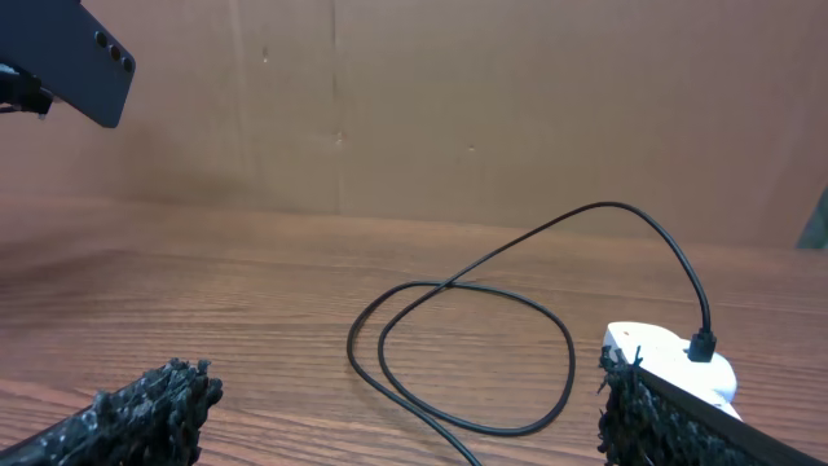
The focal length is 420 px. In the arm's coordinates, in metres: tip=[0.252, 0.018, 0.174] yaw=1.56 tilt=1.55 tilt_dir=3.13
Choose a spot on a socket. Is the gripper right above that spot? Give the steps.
Socket: at (673, 365)
Spot straight below the gripper: below the image
Gap right in the image ≈ 0.184 m
Gap up in the image ≈ 0.148 m
Image right, in the arm's axes = (cos(yaw), sin(yaw)) = (cos(1.56), sin(1.56)) = (0.011, 1.000)
Image up, in the arm's axes = (-sin(yaw), cos(yaw)) = (-1.000, 0.011)
Move = gap right · image right + gap up · image up = 0.184 · (0.011, 1.000) + 0.148 · (-1.000, 0.011) = (-0.146, 0.186) m
Target = tip + move = (0.252, 0.018) + (-0.146, 0.186) = (0.106, 0.204) m
Distance to move = √((-0.146)² + 0.186²) = 0.236 m
Lined up (within 0.02 m)? 0.236 ≥ 0.02, so no
